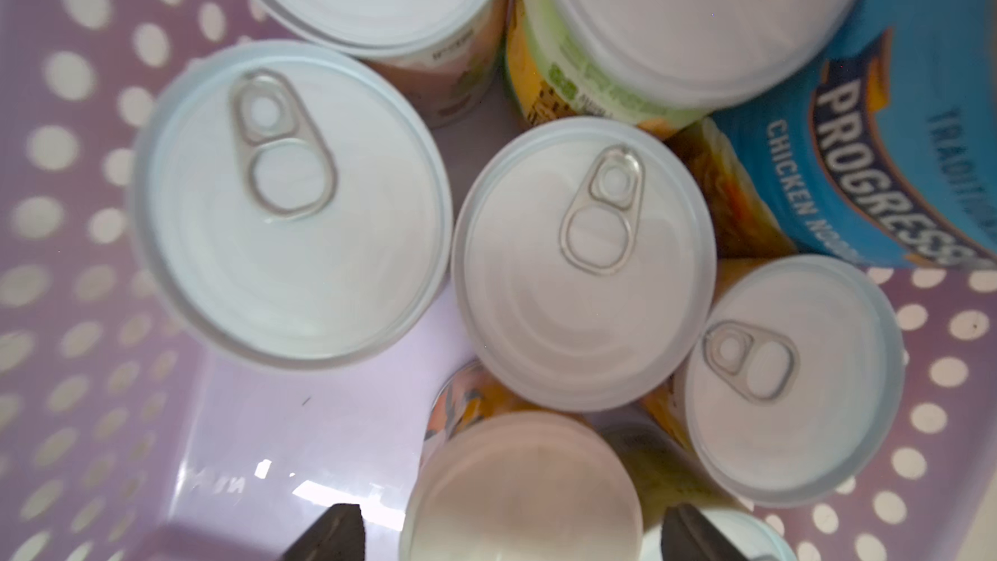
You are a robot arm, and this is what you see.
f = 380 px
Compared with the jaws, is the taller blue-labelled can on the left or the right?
right
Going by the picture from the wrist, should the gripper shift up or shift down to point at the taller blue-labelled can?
up
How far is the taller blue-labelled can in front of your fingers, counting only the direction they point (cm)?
1.7
